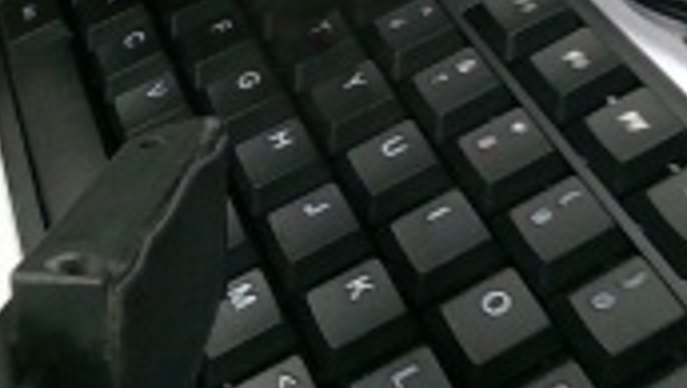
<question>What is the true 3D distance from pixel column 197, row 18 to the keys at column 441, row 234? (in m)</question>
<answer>0.085 metres</answer>
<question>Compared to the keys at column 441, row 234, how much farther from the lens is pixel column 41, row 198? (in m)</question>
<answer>0.033 metres</answer>
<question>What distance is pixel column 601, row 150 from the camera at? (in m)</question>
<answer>0.156 metres</answer>
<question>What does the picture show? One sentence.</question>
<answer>A close-up of a black computer keyboard with white lettering, partly covered at the lower left by a dark, blocky gripper finger.</answer>
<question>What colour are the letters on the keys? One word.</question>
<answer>White</answer>
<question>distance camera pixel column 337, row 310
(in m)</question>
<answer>0.151 metres</answer>
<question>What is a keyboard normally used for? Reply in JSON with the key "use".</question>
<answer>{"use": "typing text and commands into a computer"}</answer>
